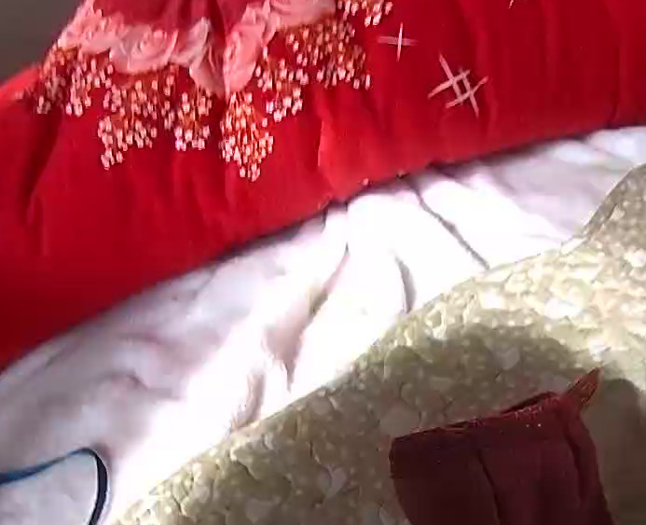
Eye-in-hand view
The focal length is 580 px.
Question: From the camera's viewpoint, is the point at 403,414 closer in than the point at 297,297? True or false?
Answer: True.

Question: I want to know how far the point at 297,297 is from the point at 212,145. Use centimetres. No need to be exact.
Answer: 10 centimeters.

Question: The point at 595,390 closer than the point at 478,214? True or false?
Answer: True.

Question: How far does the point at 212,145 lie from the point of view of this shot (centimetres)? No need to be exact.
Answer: 33 centimeters.

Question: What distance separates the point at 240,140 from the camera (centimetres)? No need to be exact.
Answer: 33 centimeters.

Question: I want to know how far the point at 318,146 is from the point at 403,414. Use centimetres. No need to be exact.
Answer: 17 centimeters.

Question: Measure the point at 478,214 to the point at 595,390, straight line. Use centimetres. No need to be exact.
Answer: 17 centimeters.

